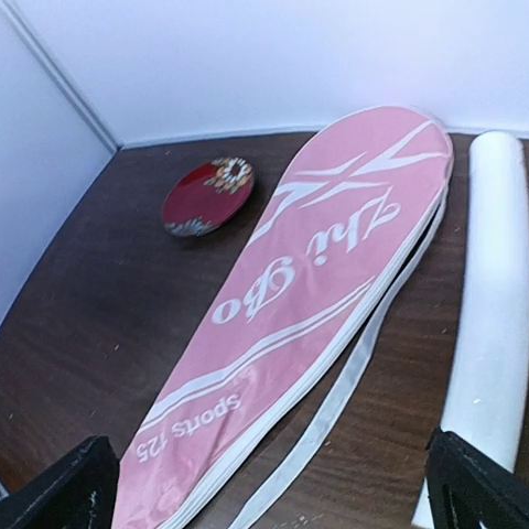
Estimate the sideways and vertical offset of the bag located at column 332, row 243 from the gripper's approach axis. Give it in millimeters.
Move 70 millimeters to the right and 55 millimeters down.

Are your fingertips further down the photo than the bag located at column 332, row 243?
Yes.

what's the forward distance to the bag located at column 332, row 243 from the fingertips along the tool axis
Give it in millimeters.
It's 315 millimeters.

